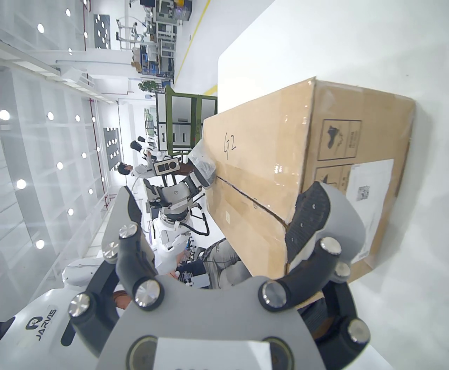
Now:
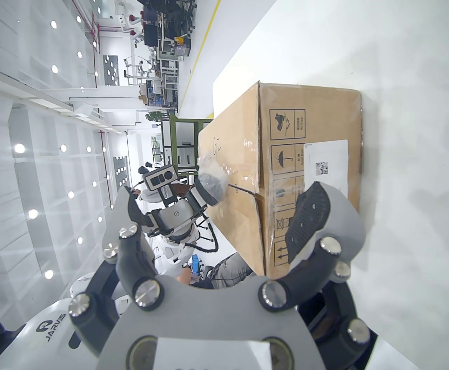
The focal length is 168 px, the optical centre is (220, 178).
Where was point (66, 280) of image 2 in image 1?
[58, 249]
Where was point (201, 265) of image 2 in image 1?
[192, 241]
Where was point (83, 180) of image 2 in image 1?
[72, 151]
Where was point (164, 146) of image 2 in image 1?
[158, 121]
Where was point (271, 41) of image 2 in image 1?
[301, 15]
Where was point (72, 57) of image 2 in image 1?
[60, 15]
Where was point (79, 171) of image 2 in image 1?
[67, 141]
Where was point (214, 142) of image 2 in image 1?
[226, 138]
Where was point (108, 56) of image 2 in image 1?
[100, 16]
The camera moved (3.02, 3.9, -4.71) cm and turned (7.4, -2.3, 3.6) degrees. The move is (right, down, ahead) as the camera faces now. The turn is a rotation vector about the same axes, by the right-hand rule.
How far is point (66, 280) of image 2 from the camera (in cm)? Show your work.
Match in image 1: (58, 249)
Lens distortion: too large to triangulate
Estimated depth ≈ 403.7 cm
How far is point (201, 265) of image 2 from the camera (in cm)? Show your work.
Match in image 1: (192, 241)
Lens distortion: small
Corrected for the turn = (192, 241) rotated by (-7.4, 2.3, -3.6) degrees = (202, 268)
Shift in y = 268 - 265 = 3 px, too small to triangulate
Estimated depth ≈ 407.0 cm
